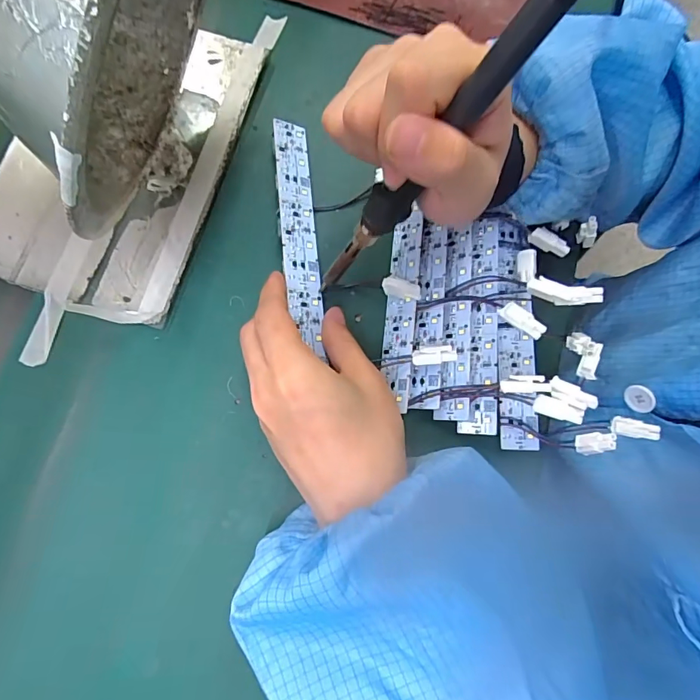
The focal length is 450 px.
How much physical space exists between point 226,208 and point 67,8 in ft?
0.524

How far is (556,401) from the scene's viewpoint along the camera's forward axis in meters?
0.259

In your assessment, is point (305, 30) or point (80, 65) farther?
point (305, 30)

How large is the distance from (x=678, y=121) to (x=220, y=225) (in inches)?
11.83

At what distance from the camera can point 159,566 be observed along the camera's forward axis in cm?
27.8

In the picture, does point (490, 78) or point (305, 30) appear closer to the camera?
point (490, 78)

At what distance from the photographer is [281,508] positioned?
0.275 metres

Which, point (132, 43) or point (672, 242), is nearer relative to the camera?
point (132, 43)

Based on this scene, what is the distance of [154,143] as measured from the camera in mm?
289

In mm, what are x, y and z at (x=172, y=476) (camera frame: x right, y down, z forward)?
(-112, 79, 285)

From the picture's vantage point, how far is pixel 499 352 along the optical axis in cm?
30.1

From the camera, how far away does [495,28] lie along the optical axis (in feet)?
1.204

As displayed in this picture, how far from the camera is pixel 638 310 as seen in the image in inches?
14.10

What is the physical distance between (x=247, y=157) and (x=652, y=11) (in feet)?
0.838

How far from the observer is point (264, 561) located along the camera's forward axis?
9.03 inches

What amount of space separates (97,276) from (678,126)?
15.06 inches

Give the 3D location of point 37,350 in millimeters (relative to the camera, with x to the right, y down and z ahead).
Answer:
(-195, 0, 283)

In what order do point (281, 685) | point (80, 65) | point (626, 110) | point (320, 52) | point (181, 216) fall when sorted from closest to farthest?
point (80, 65) → point (281, 685) → point (626, 110) → point (181, 216) → point (320, 52)

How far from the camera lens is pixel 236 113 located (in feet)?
1.061

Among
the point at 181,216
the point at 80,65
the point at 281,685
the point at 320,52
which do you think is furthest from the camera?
the point at 320,52

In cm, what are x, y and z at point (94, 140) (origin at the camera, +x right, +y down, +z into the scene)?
(-14.6, -12.0, 26.0)

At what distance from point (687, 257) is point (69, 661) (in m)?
0.480
